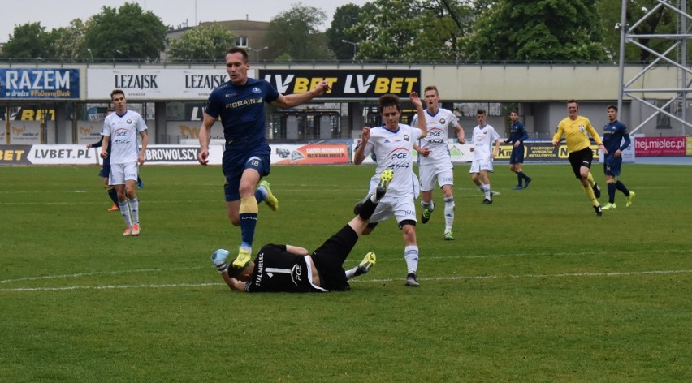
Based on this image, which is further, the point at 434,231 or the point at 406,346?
the point at 434,231

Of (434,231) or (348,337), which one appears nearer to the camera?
(348,337)

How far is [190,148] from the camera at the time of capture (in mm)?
54500

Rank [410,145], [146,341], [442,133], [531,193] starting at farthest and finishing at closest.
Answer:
[531,193] → [442,133] → [410,145] → [146,341]

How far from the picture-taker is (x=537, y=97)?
7938cm

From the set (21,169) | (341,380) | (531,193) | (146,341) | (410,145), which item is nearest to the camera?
(341,380)

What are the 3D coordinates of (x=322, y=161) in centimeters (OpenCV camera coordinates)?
(-121, -159, 5712)

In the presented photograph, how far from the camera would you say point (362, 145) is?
12.3 metres

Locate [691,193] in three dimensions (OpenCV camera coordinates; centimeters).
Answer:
(929, 5, 2938)

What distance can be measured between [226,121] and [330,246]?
7.90ft

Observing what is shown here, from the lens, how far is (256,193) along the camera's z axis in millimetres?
12656

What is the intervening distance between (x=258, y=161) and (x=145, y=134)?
7.21 metres

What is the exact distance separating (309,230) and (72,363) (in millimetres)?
11703

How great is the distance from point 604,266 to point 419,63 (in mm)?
65756

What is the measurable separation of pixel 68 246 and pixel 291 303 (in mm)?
7169

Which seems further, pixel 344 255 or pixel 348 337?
pixel 344 255

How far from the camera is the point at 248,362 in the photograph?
7.41 meters

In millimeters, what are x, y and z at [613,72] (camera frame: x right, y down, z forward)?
(19445, -8645, 79375)

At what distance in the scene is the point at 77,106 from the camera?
78938mm

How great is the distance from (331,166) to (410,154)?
132ft

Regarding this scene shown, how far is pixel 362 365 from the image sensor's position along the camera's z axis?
23.9 feet

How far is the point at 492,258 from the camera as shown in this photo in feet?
46.3

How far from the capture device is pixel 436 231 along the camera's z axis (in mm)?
18734
